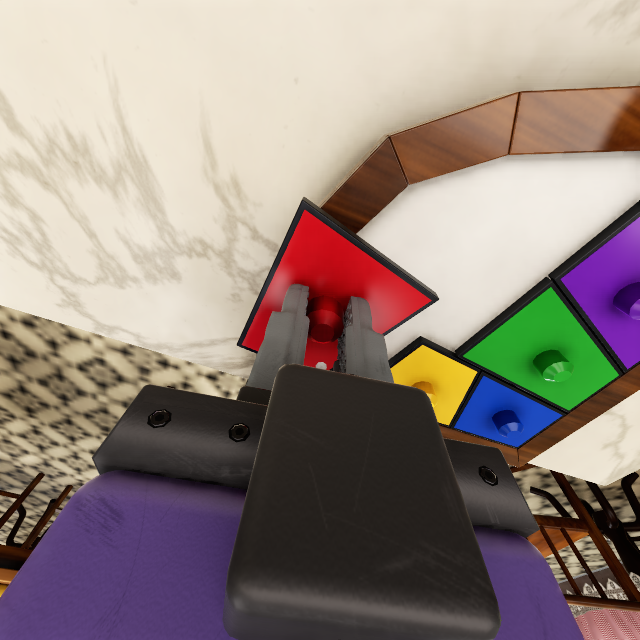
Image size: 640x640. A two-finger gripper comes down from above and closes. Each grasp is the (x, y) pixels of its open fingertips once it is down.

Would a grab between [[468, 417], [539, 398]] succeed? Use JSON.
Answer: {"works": false, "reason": "misses"}

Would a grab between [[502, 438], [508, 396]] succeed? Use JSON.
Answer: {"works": true}

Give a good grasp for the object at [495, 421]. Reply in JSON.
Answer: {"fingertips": [[472, 427], [541, 410]]}

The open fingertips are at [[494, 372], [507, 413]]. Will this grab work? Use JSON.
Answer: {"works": false, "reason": "misses"}

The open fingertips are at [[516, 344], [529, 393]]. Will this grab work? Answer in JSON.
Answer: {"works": false, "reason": "slips"}

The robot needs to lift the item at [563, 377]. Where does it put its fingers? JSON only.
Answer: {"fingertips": [[517, 354], [582, 368]]}

